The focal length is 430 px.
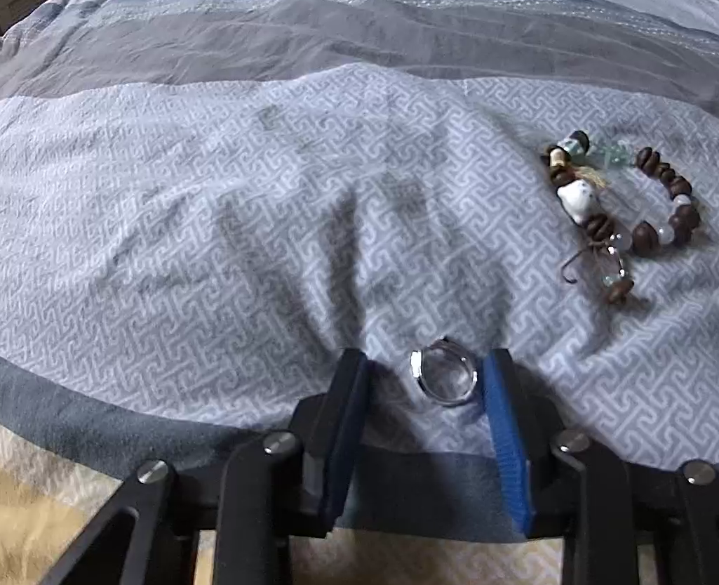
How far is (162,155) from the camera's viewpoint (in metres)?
0.17

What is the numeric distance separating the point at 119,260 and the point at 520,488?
141mm

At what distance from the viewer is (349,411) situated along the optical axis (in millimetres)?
93

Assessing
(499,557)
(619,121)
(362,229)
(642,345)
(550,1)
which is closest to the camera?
(499,557)

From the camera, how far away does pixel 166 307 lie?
0.12 metres

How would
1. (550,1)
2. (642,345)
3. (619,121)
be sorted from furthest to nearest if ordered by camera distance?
1. (550,1)
2. (619,121)
3. (642,345)

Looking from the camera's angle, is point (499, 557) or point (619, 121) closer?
point (499, 557)

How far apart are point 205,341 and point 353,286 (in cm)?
4.6

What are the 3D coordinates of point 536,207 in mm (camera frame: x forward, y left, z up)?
(133, -58, 28)

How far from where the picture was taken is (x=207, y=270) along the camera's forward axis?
131mm

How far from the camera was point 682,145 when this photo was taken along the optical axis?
0.15 m

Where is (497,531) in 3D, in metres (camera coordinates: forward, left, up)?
(0.084, -0.029, -0.055)

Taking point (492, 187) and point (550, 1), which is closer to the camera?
point (492, 187)

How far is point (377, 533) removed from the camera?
8.7cm

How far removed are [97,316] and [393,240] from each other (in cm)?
10.2

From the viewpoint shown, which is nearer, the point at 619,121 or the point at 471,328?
the point at 471,328

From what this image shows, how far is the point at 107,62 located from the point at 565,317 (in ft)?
1.15

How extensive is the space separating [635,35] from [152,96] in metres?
0.35

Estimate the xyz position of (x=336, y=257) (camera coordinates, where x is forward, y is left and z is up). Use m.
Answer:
(0.130, 0.007, 0.010)

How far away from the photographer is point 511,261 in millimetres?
123

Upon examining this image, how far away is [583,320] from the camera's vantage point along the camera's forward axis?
0.11 meters

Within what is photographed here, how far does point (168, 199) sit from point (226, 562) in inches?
5.24

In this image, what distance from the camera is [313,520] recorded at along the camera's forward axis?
70 millimetres
